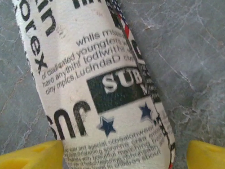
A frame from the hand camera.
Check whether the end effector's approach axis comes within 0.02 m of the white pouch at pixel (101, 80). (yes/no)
No.
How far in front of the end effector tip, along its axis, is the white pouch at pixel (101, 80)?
About 0.005 m.
